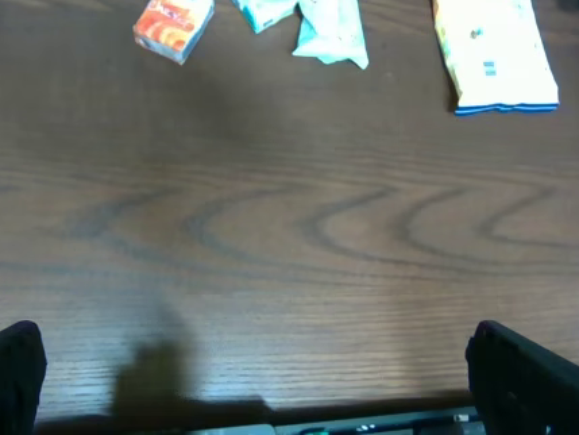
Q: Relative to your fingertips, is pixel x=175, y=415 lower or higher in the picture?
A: Pixel x=175, y=415 is lower in the picture.
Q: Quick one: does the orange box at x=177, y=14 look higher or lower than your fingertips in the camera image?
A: In the camera image, the orange box at x=177, y=14 appears higher than the fingertips.
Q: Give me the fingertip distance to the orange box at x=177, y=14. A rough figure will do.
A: Something like 39 centimeters.
